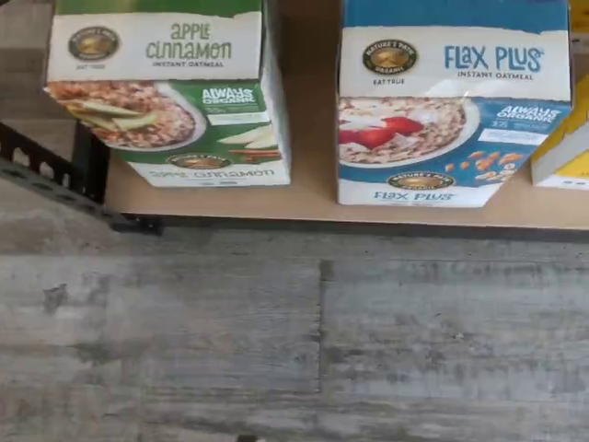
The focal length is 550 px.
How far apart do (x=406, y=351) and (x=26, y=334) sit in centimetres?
39.3

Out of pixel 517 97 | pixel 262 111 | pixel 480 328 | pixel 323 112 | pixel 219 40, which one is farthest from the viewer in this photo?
pixel 480 328

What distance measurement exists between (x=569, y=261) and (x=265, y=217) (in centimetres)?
30.3

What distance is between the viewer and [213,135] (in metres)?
0.374

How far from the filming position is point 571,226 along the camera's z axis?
1.589 feet

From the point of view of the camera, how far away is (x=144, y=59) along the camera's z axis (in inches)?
12.34

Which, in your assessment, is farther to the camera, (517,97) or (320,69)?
(320,69)

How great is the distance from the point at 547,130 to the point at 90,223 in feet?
1.519

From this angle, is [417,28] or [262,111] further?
[262,111]

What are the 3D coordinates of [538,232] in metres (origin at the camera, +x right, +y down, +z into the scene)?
(0.215, 0.001, 0.508)

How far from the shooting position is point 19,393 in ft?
1.887

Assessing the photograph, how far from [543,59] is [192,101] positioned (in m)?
0.194

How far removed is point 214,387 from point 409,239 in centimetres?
24.6

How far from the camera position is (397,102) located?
300 millimetres

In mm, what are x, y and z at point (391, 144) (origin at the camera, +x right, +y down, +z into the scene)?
(57, -55, 353)

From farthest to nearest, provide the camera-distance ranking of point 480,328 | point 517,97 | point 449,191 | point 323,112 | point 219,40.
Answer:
1. point 480,328
2. point 323,112
3. point 449,191
4. point 219,40
5. point 517,97

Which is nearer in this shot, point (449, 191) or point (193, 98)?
point (193, 98)

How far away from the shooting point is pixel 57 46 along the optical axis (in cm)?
31.9

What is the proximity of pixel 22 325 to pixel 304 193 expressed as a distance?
334 millimetres

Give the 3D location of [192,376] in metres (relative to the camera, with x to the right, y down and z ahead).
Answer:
(-0.111, 0.147, 0.563)

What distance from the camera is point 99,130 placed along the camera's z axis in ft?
1.215

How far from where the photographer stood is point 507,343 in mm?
542

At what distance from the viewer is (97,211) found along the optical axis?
48.4cm
